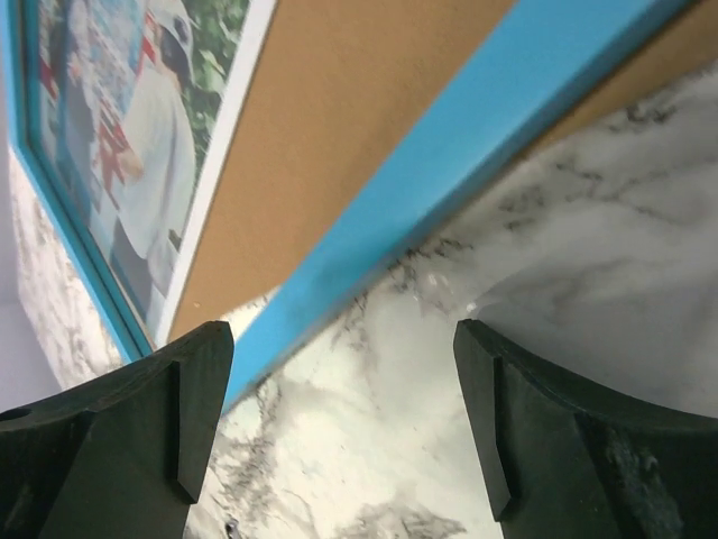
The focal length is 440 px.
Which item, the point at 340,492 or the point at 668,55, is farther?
the point at 340,492

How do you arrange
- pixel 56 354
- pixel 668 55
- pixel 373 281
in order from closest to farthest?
pixel 668 55 < pixel 373 281 < pixel 56 354

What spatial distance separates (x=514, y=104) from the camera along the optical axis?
10.7 cm

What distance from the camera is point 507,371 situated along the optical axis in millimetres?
98

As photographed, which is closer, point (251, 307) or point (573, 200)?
point (573, 200)

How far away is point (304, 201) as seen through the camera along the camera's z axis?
18.6cm

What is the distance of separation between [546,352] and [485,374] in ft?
0.105

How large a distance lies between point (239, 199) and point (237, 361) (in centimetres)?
8.7

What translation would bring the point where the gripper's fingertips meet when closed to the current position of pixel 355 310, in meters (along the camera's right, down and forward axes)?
(0.003, -0.003, 0.041)

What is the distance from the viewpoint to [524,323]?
13.8 cm

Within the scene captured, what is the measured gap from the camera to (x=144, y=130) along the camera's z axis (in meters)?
0.272

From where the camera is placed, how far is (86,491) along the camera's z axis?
0.227 feet

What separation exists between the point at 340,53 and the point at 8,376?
973mm

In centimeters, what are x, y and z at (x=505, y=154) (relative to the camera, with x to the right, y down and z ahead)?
(3.9, -3.2, 11.9)

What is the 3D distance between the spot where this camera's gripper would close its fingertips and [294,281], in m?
0.047

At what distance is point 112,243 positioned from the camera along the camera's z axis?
14.67 inches

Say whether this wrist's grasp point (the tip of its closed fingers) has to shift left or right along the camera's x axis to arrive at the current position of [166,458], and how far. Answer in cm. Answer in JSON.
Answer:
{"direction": "left", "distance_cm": 3.7}

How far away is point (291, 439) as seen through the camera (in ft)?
0.861

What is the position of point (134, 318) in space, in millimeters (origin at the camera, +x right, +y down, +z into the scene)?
(-197, 40, 378)

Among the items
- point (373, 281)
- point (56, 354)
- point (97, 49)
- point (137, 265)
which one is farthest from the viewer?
point (56, 354)

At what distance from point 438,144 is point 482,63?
0.92 inches

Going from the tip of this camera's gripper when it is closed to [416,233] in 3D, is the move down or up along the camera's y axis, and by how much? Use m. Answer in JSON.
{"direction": "up", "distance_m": 0.032}

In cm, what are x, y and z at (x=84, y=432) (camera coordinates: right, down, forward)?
(-4.4, 2.5, 6.9)

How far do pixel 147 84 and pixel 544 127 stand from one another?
230 millimetres

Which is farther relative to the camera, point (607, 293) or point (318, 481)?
point (318, 481)

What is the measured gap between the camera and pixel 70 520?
68mm

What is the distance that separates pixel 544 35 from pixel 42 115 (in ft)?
1.517
